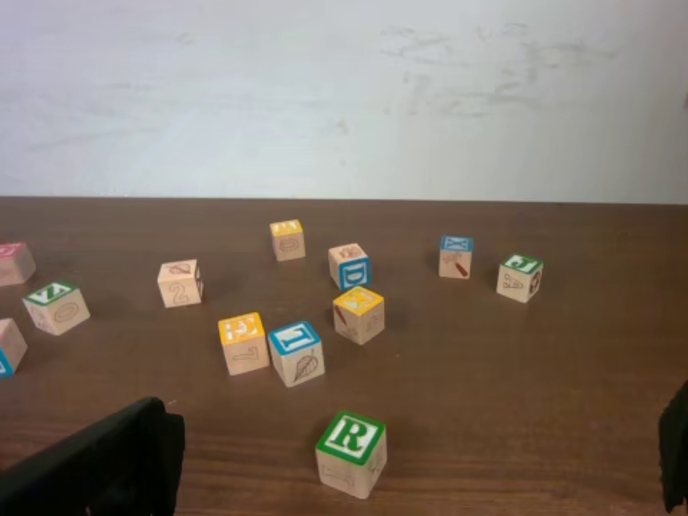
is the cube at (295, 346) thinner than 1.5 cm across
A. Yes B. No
B

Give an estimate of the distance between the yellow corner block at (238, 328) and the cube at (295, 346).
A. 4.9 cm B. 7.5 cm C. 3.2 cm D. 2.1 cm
A

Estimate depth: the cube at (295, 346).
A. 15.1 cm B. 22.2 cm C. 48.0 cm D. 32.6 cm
D

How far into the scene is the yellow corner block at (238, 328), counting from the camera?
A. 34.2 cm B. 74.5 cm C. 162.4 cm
A

